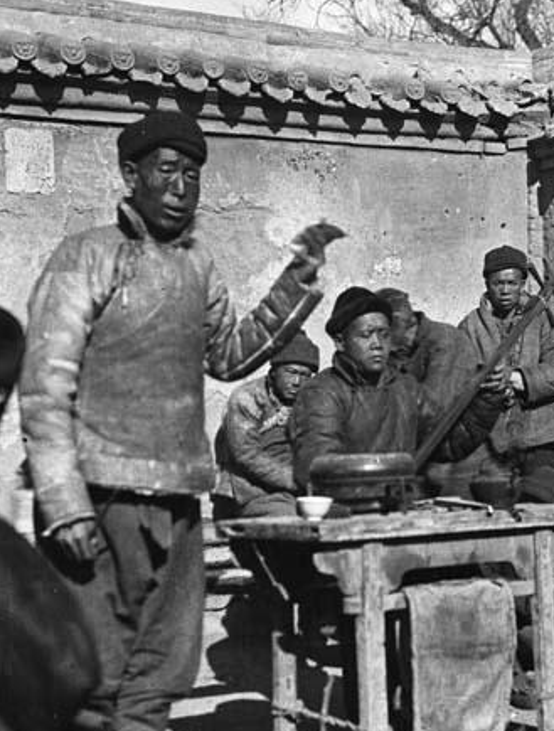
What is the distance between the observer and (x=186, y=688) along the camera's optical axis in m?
3.95

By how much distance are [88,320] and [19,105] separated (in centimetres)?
366

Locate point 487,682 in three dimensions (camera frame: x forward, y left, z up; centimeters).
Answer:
(469, -73, -110)

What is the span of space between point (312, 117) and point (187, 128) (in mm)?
4213

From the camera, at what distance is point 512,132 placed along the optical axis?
8730 mm

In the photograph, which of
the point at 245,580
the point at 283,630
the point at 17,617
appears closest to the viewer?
the point at 17,617

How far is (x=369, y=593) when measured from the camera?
442 cm

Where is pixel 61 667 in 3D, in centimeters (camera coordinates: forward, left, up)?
(267, 42, -59)

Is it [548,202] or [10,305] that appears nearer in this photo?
[10,305]

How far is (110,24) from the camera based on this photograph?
7.93 m

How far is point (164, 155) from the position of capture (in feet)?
13.0

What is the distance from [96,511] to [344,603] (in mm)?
1006

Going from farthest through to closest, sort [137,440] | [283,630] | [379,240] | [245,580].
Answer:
[379,240] > [245,580] > [283,630] > [137,440]

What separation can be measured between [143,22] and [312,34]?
1209 millimetres

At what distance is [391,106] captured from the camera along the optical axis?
8149mm

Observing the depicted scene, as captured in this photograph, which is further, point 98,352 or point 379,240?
point 379,240

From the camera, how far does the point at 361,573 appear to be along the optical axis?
441cm

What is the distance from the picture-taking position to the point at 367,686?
173 inches

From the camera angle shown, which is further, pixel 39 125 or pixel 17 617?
pixel 39 125

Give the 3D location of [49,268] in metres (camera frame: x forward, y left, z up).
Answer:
(3.93, 0.66, 0.28)

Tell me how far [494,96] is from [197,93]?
2107 millimetres

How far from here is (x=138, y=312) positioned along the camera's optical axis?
12.9ft

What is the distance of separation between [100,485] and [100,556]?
205 mm
